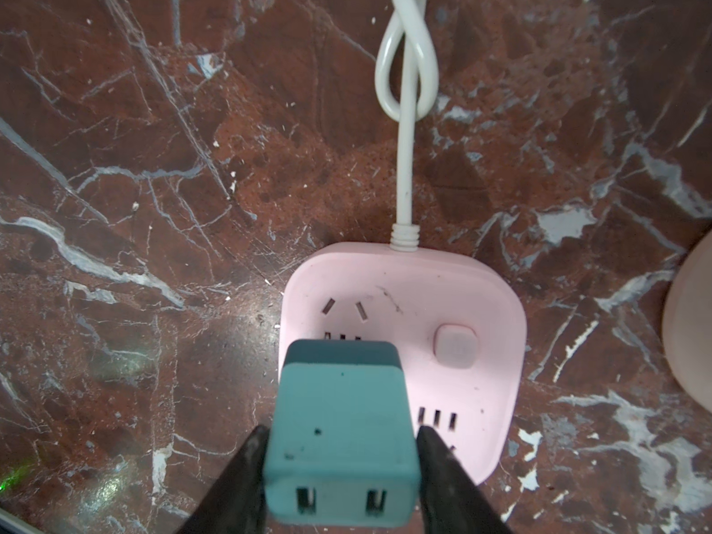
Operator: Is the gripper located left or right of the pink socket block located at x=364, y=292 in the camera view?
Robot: Left.
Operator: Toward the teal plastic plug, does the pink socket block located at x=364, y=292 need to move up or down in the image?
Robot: Down.
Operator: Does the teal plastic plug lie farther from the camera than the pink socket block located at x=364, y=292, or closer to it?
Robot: Closer.
